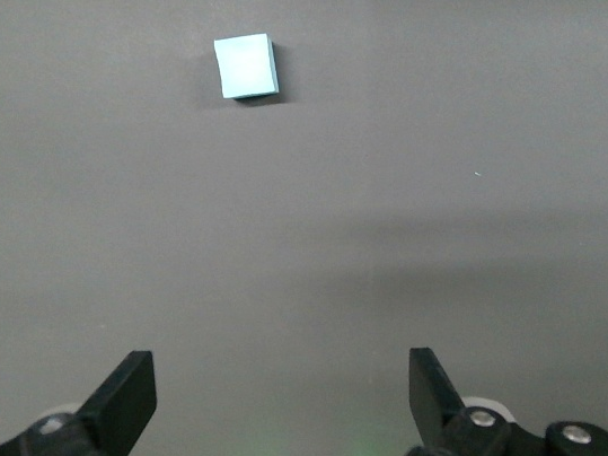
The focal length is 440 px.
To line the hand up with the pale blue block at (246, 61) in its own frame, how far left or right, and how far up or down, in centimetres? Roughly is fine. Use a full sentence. Aligning the claw with the pale blue block at (246, 61) in gripper coordinates takes 6 cm left and 20 cm up.
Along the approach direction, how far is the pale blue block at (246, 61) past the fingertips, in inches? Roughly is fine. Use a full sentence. The forward distance from the fingertips along the tool axis to the pale blue block at (246, 61) is 13 in.
